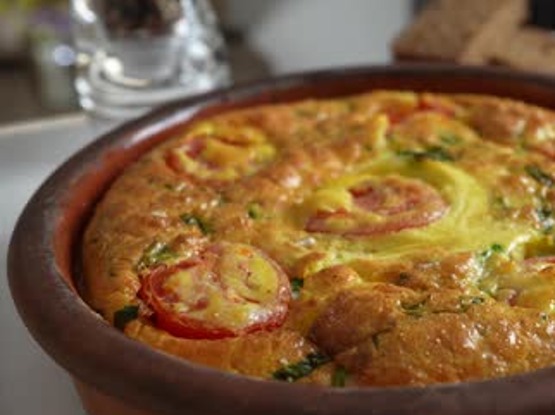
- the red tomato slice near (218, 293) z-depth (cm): 29.2
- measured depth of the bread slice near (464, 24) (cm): 49.5
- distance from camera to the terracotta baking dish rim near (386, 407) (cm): 24.8
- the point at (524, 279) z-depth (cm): 29.8
